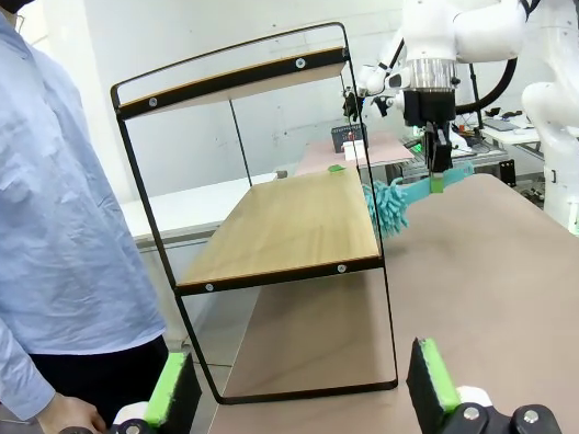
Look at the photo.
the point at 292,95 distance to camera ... 3.6 m
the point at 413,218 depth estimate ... 0.8 m
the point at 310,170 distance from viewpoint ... 2.1 m
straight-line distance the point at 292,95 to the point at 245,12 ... 0.9 m
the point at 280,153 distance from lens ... 3.8 m
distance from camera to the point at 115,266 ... 0.6 m
